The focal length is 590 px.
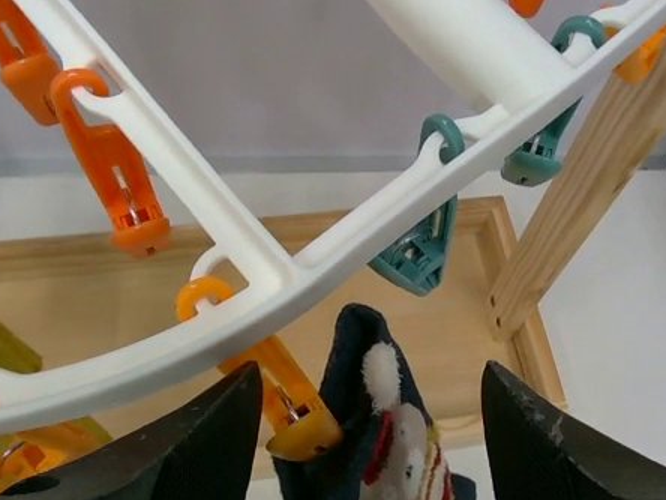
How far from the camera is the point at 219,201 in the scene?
0.423ft

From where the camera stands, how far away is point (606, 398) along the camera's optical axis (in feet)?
1.780

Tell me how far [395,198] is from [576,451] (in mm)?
65

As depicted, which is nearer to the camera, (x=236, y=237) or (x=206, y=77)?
(x=236, y=237)

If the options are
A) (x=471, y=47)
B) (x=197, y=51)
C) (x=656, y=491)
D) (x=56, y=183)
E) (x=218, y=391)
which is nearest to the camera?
(x=656, y=491)

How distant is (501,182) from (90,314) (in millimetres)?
463

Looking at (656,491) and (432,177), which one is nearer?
(656,491)

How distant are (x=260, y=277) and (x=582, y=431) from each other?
69mm

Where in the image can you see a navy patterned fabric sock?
(387, 488)

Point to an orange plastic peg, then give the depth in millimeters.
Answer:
(288, 409), 145 millimeters

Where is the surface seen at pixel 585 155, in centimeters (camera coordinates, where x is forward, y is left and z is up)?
(36.4, -16.0, 6.0)

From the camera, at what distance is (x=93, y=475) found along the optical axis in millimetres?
80

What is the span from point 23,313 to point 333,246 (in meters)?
0.544

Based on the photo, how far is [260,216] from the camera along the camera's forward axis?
2.141ft

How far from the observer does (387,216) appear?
0.127 meters

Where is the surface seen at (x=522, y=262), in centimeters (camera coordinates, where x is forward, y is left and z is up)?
(48.3, -16.0, -1.0)

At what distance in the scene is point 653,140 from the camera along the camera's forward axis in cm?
31.4

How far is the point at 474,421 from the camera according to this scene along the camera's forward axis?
484 mm

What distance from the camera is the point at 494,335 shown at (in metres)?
0.566
